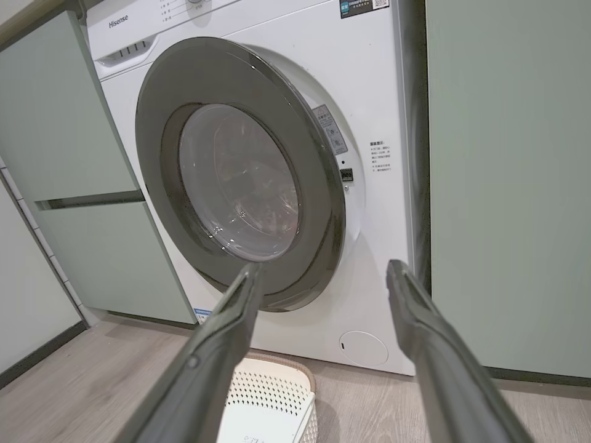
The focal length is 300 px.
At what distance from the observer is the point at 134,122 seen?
0.620m

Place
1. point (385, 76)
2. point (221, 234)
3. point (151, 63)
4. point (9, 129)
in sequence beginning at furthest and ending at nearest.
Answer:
point (9, 129), point (221, 234), point (151, 63), point (385, 76)

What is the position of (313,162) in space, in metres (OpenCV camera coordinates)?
(0.027, -0.088, 0.447)

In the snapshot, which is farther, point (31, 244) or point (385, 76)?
point (31, 244)

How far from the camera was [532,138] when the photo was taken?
0.374m

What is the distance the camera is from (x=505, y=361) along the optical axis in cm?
53.5

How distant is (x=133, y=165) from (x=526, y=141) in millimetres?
772

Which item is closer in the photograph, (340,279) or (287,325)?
(340,279)

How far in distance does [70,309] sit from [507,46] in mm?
1519

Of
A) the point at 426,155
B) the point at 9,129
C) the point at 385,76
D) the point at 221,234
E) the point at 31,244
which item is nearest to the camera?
the point at 385,76

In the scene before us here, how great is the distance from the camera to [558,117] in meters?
0.353

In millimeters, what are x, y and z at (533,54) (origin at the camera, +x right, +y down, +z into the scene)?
(297, -210, 339)

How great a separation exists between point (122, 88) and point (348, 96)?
476mm

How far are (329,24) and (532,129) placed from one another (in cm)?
31.8

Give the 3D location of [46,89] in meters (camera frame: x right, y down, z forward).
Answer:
(-0.589, -0.313, 0.732)

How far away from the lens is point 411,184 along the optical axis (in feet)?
1.542

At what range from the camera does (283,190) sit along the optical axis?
590 millimetres

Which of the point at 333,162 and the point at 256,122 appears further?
the point at 256,122

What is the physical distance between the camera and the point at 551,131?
1.190 ft

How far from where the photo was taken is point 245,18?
468 mm

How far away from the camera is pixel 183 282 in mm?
843

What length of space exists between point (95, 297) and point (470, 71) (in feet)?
4.260

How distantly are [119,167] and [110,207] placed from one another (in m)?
0.146
